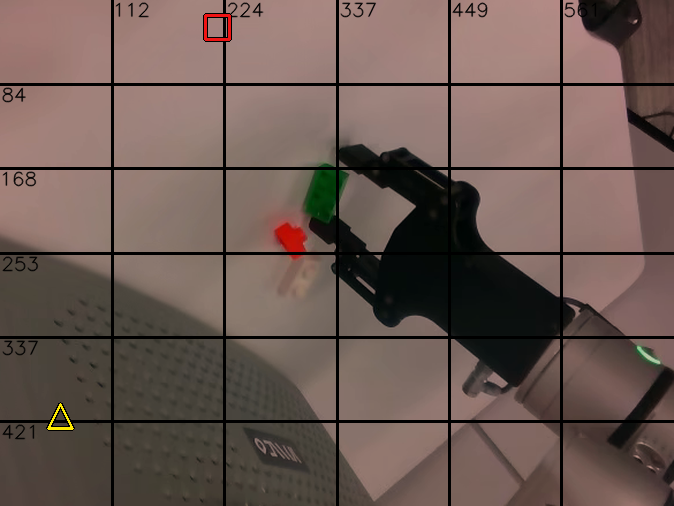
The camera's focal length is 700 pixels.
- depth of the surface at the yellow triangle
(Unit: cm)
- ~24.0 cm
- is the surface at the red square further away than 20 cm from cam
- yes
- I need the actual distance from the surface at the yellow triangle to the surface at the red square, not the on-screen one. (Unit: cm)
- ~17.3 cm
